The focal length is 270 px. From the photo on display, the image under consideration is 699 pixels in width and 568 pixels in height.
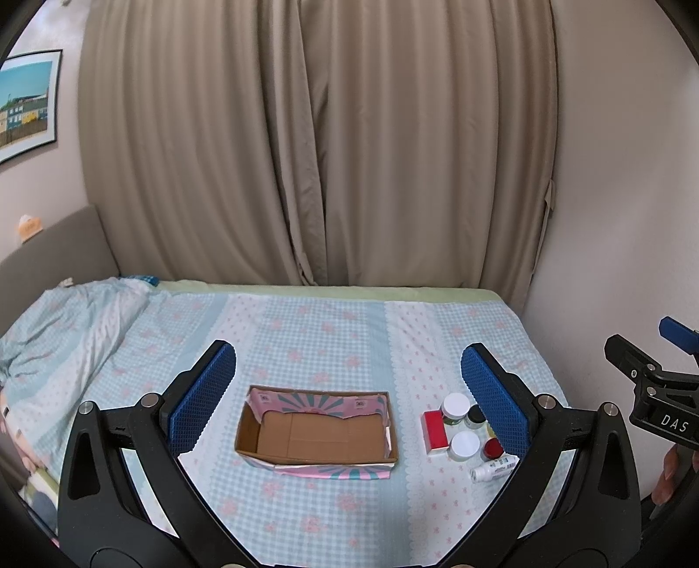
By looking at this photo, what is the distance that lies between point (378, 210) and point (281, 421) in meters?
0.723

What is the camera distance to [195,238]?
992 mm

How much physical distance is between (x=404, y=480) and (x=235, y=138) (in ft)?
3.651

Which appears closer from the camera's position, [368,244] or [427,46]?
[427,46]

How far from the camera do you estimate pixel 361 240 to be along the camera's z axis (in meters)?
1.018

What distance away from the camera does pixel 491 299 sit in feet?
3.308

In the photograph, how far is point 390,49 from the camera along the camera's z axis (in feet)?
2.074

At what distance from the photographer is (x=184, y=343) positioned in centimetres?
75.1

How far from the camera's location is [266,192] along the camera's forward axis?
892 millimetres

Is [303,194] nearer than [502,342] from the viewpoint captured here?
No

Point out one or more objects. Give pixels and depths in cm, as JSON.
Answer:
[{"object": "cardboard box", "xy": [317, 433], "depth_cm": 53.8}]

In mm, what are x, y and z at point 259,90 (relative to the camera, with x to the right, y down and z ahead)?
(-304, -612, 724)

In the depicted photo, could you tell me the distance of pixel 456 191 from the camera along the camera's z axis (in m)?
0.861

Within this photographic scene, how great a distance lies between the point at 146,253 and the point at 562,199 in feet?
5.804

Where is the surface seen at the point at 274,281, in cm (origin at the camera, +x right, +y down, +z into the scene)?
(-31.7, 4.4, 110.1)

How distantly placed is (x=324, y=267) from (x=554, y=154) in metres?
1.023

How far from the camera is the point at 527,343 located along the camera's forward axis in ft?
2.508

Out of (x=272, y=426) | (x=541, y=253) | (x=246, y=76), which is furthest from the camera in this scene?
(x=541, y=253)
